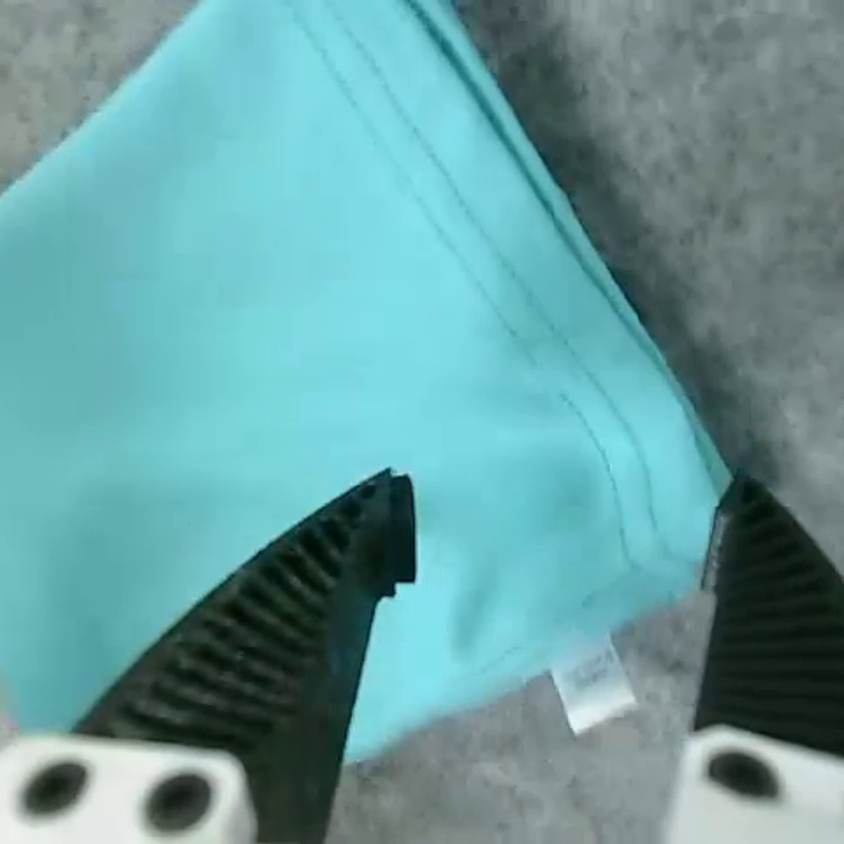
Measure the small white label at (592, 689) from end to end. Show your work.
Physical span ≈ 1.8 cm
Edge pixels: (576, 649), (606, 720)
Span in pixels = √((606 - 576)² + (720 - 649)²) = 77 px
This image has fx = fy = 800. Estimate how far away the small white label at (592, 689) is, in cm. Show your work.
Distance from the camera = focal length × physical span / span in pixels = 800 × 1.8 / 77 = 18.7 cm
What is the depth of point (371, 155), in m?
0.163
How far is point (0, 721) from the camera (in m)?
0.213
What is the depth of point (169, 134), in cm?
16.9
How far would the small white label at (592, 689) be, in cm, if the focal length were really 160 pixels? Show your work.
Distance from the camera = focal length × physical span / span in pixels = 160 × 1.8 / 77 = 3.7 cm
